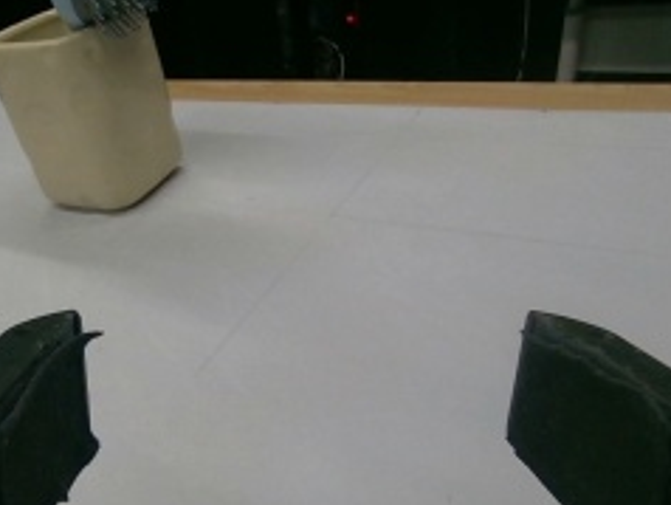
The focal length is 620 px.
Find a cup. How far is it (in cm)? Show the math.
Location: (83, 111)
Edge pixels: (10, 116), (168, 88)
Span in the image = sqrt((168 - 10)^2 + (116 - 88)^2) = 160 px
True span: about 9.7 cm
Distance from the camera = focal length * true span / span in the image = 620 * 9.7 / 160 = 37.6 cm
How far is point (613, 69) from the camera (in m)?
1.425
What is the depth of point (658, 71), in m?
1.377
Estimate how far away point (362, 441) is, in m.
0.220
